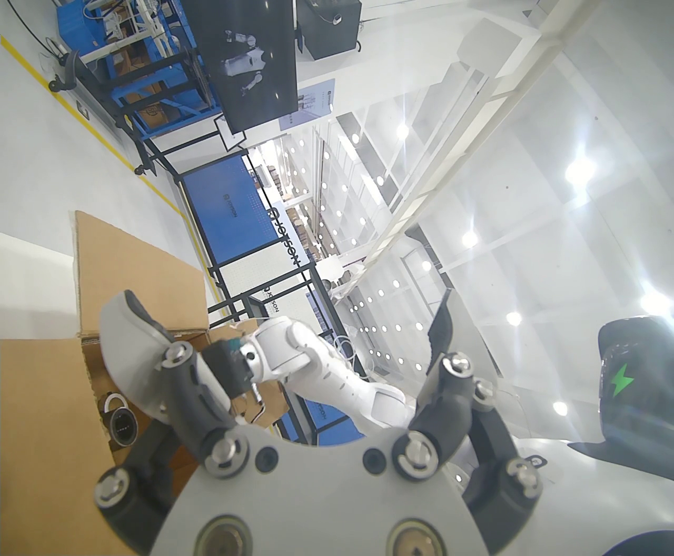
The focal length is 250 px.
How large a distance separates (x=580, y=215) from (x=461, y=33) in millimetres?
3158

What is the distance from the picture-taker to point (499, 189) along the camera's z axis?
167.46 inches

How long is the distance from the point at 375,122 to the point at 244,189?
314.0cm

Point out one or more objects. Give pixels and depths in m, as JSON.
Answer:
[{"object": "box wall", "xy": [131, 272], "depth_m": 0.288}]

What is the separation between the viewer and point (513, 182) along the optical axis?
4067mm

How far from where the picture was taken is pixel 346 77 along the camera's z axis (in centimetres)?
318.2

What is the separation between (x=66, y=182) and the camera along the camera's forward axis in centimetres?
128.5

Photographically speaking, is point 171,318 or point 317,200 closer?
point 171,318

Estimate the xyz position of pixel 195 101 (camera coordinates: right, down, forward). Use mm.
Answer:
(-1283, -1827, 2447)

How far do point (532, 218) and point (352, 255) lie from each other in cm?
383.6

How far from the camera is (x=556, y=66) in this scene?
3236 mm

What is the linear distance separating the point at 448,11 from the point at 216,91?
3326 millimetres

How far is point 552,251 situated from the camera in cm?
389.6

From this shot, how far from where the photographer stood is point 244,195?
11.102ft

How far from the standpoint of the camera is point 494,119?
402.7cm

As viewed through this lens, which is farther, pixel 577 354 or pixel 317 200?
pixel 317 200

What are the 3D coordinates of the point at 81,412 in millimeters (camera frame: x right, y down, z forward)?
(-184, 99, 179)

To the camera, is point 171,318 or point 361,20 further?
point 361,20
